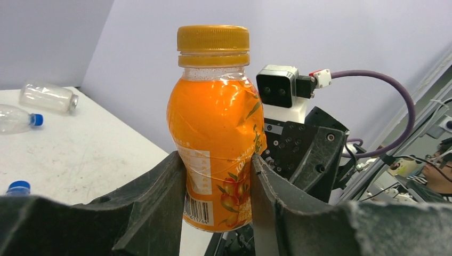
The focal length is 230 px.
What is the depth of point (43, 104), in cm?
63.8
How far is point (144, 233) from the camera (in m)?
0.07
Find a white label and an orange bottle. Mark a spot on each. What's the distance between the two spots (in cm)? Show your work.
White label: pixel (195, 157), depth ~ 11.7 cm
Orange bottle: pixel (214, 111), depth ~ 11.0 cm
Offset across the image ~ 2.5 cm
Depth offset = 11.7 - 11.0 = 0.7 cm
Distance = sqrt(offset across the image**2 + depth offset**2) = sqrt(2.5**2 + 0.7**2) = 2.6 cm
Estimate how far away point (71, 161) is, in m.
0.55
